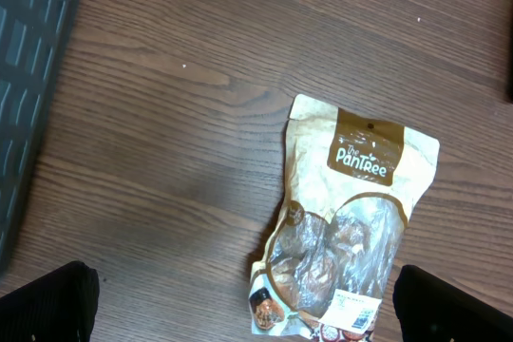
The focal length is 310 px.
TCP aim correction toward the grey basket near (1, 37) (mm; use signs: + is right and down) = (-134, -64)
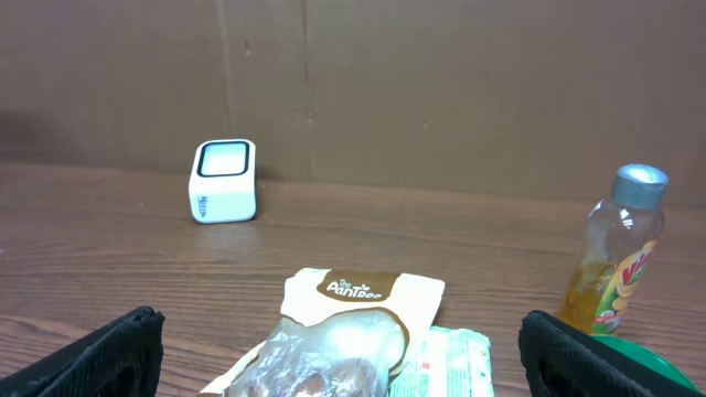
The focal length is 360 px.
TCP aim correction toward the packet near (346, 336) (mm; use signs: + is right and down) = (-3, +138)
